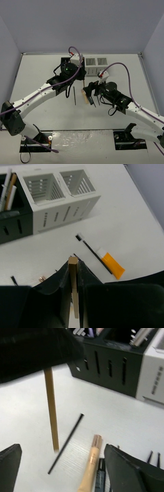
How far is the small black tube at <99, 485> from the end effector fingertips? Answer in a sentence.
=> Measured at the fingertips, my distance to the small black tube at <99, 485> is 7.5 in.
Along the gripper's axis, how far is the beige tube at <91, 466> ahead of the jaws? Answer in a sentence.
=> Looking down the gripper's axis, the fingertips are behind the beige tube at <91, 466> by 2.6 in.
How far forward of the tool tip is the thin black pencil at <68, 439>, along the tool axis? Answer in a sentence.
=> Projected onto the approach axis, the distance from the fingertips to the thin black pencil at <68, 439> comes to 5.6 in.
sideways offset the thin black pencil at <68, 439> vs gripper
Answer in a sentence.
=> Taken left-right from the claw, the thin black pencil at <68, 439> is located 0.6 in right.
